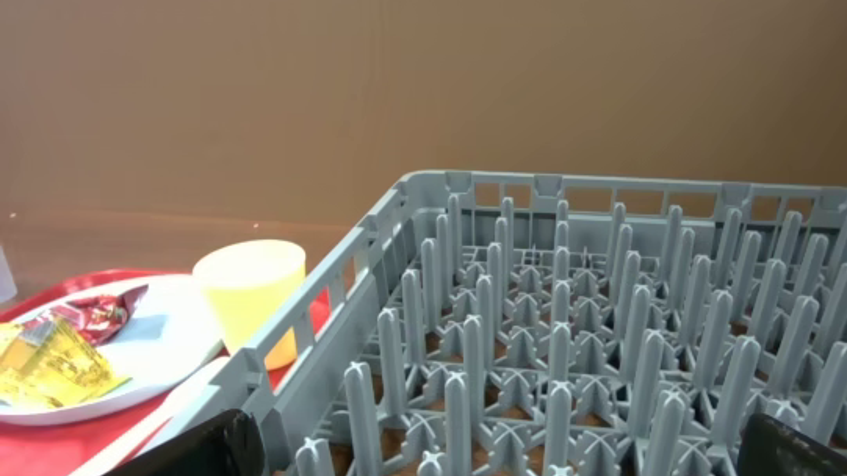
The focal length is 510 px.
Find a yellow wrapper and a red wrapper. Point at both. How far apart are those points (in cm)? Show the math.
Yellow wrapper: pixel (57, 375), depth ≈ 34.8 cm
Red wrapper: pixel (99, 313), depth ≈ 41.9 cm
Offset across the image ≈ 4.3 cm
Depth offset = 41.9 − 34.8 = 7.1 cm
Total distance = √(offset across the image² + depth offset²) = √(4.3² + 7.1²) = 8.3 cm
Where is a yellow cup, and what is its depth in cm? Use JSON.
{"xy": [248, 276], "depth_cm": 38.2}
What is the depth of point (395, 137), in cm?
60.9
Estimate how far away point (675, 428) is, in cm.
25.5
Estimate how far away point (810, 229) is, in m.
0.505
